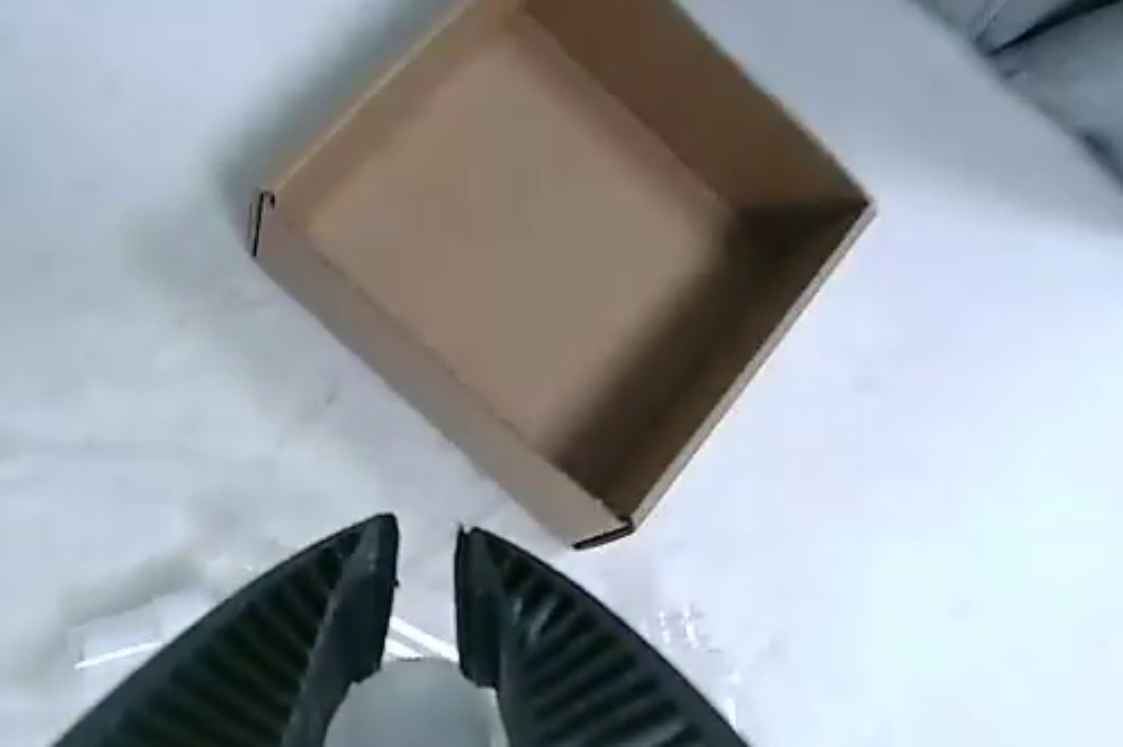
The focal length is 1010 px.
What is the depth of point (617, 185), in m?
0.391
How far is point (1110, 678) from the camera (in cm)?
39.3
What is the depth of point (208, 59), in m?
0.362
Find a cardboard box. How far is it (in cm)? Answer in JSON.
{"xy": [529, 262], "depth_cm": 37.4}
